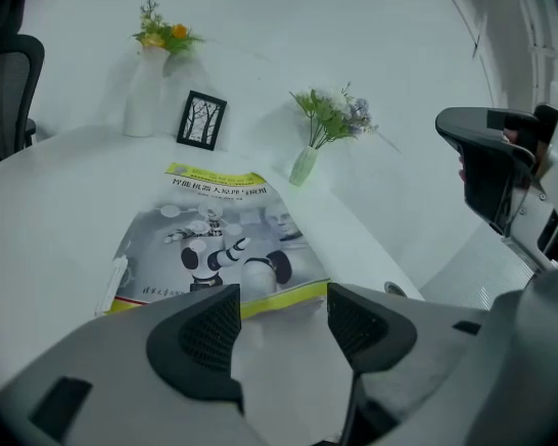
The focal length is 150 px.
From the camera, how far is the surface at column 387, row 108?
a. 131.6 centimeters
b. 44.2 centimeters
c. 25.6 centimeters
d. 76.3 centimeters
b.

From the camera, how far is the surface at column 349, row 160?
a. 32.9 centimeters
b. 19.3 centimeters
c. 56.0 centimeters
c.

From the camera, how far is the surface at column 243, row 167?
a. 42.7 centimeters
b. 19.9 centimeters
a.

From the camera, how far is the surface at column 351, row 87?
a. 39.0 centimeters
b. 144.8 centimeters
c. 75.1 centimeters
a.

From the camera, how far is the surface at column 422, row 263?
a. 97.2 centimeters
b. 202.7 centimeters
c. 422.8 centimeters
a.

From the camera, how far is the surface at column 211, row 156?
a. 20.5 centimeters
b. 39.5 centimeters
b.

